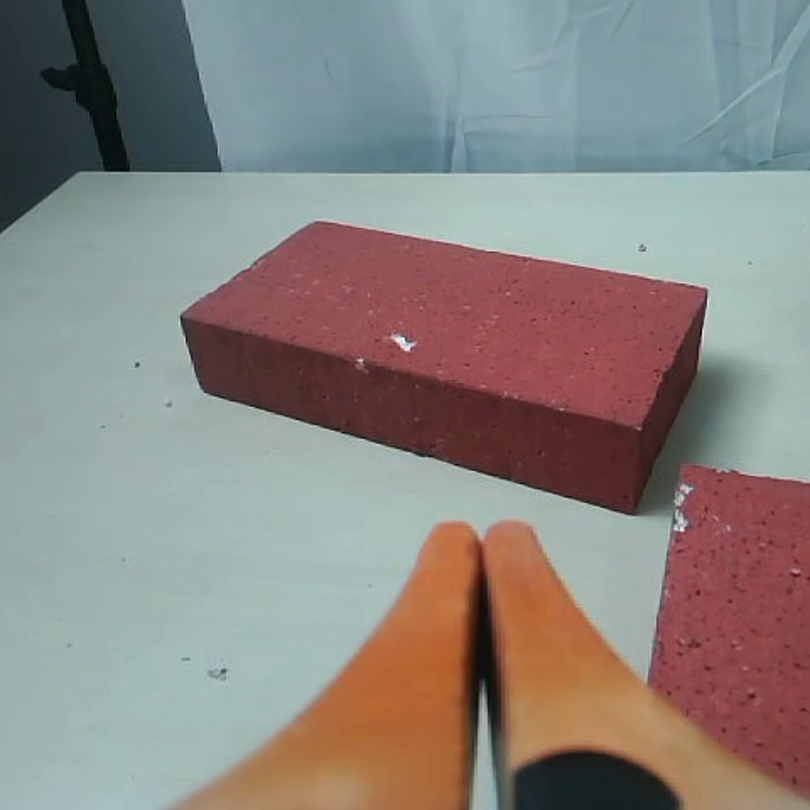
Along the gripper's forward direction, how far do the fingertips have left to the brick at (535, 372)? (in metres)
0.239 metres more.

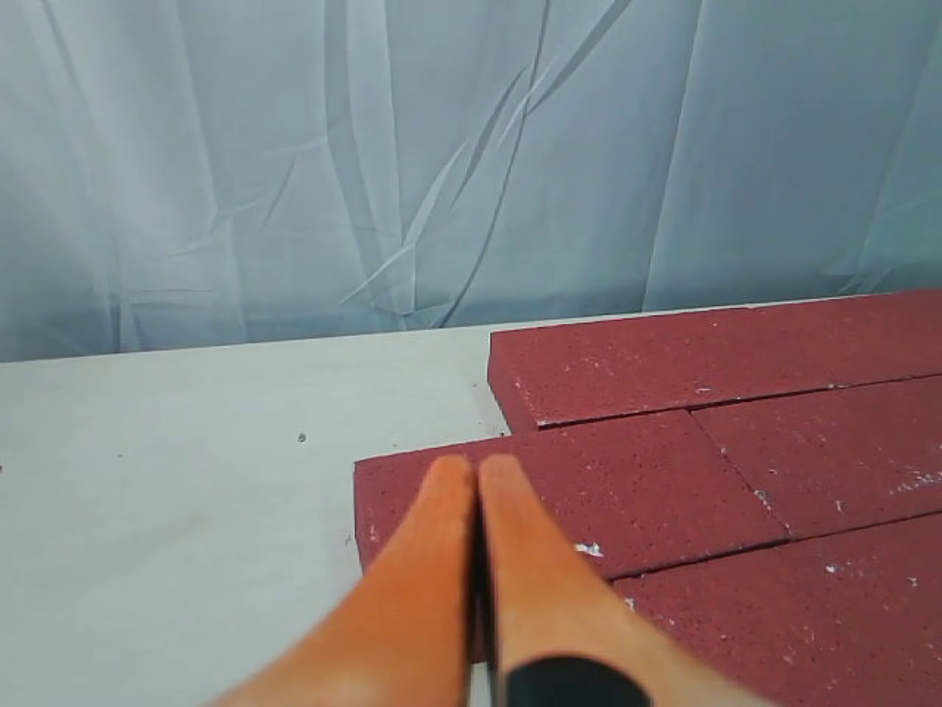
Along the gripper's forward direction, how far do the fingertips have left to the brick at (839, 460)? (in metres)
0.314 metres more.

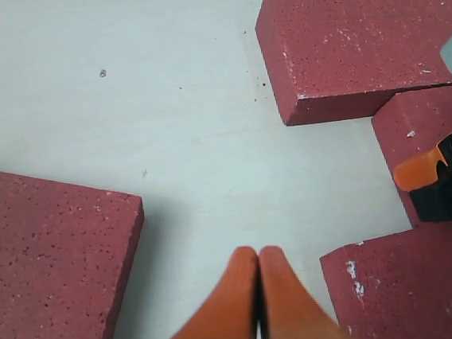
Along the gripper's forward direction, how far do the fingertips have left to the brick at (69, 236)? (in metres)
0.123 metres more.

